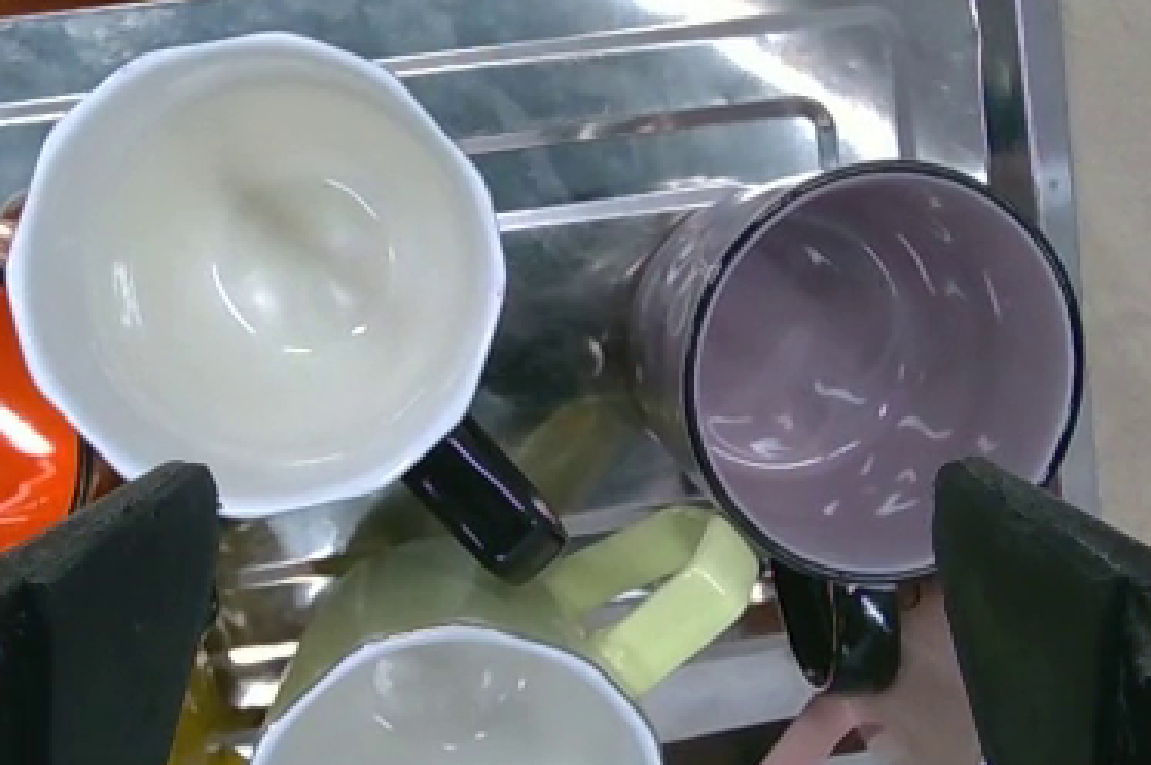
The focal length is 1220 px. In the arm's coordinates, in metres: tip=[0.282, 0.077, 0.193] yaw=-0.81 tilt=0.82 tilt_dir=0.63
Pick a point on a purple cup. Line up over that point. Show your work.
Purple cup: at (853, 328)
Spot straight below the gripper: (482, 354)
Offset right in the picture ≈ 0.102 m
Offset up in the picture ≈ 0.007 m
Picture right, in the arm's axes = (cos(yaw), sin(yaw)) = (cos(-0.81), sin(-0.81)) = (0.689, -0.724)
Picture up, in the arm's axes = (-sin(yaw), cos(yaw)) = (0.724, 0.689)
Move = offset right · picture right + offset up · picture up = 0.102 · (0.689, -0.724) + 0.007 · (0.724, 0.689) = (0.075, -0.069) m
Target = tip + move = (0.282, 0.077) + (0.075, -0.069) = (0.357, 0.008) m
Distance to move = √(0.075² + (-0.069)²) = 0.102 m
Lined up before moving (within 0.02 m)? 0.102 ≥ 0.02, so no
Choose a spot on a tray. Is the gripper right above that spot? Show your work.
Tray: at (640, 41)
Spot straight below the gripper: (482, 354)
Offset right in the picture ≈ 0.043 m
Offset up in the picture ≈ 0.085 m
Picture right, in the arm's axes = (cos(yaw), sin(yaw)) = (cos(-0.81), sin(-0.81)) = (0.689, -0.724)
Picture up, in the arm's axes = (-sin(yaw), cos(yaw)) = (0.724, 0.689)
Move = offset right · picture right + offset up · picture up = 0.043 · (0.689, -0.724) + 0.085 · (0.724, 0.689) = (0.091, 0.027) m
Target = tip + move = (0.282, 0.077) + (0.091, 0.027) = (0.373, 0.104) m
Distance to move = √(0.091² + 0.027²) = 0.095 m
Lined up (within 0.02 m)? 0.095 ≥ 0.02, so no
